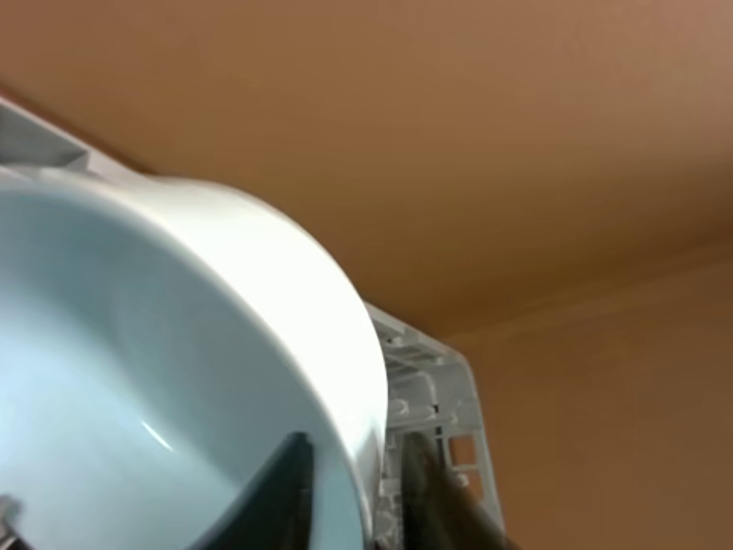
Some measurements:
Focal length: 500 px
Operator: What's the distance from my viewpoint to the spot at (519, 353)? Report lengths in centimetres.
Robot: 65.7
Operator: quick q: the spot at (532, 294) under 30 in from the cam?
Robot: Yep
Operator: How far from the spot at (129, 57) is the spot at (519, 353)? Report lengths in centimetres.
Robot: 56.4
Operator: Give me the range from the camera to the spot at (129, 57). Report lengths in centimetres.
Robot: 24.5
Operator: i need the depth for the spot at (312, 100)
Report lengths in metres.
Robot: 0.287
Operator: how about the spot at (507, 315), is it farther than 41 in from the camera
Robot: Nope
